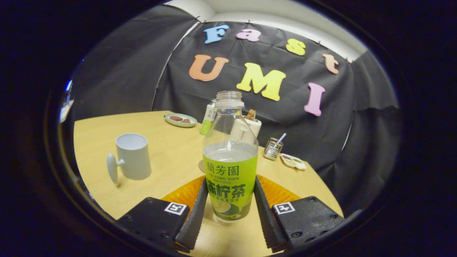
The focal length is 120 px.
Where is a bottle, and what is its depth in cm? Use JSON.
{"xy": [230, 146], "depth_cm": 11.1}
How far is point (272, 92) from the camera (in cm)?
75.7
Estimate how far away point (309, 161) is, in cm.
72.9
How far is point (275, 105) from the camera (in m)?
0.766
